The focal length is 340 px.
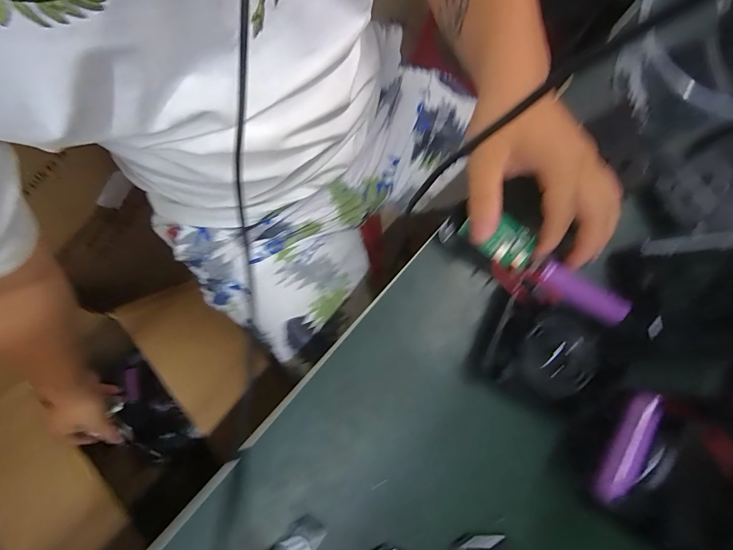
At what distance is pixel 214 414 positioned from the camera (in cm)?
64.5

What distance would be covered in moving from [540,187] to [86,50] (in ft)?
0.931

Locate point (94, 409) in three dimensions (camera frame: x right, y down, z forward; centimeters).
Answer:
(-39.1, 19.2, 48.2)

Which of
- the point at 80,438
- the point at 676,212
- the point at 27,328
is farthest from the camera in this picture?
the point at 80,438

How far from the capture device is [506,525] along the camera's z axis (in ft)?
0.764

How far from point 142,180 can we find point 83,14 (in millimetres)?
283

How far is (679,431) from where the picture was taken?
0.641 ft

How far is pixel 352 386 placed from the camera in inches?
10.01

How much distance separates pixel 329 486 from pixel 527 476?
0.140 meters

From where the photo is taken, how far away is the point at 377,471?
242 mm

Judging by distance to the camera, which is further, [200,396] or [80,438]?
[200,396]

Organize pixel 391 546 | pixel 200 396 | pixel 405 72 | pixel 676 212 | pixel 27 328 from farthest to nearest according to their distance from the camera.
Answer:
pixel 200 396 → pixel 405 72 → pixel 27 328 → pixel 676 212 → pixel 391 546

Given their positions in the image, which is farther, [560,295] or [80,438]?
[80,438]

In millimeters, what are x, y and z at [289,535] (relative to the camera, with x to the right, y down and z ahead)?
(-52, 177, 228)

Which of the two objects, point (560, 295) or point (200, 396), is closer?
point (560, 295)

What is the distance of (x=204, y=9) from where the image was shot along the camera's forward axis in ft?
0.695

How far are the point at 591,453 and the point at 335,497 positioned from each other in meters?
0.173

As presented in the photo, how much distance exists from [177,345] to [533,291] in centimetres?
66.7

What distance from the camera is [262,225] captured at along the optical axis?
41.3 cm

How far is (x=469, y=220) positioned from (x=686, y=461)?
189mm

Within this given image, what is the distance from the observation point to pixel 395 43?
46.5 cm

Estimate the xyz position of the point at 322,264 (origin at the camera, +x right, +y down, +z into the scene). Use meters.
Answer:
(-0.058, -0.013, 0.445)

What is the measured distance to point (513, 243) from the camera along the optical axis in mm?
253
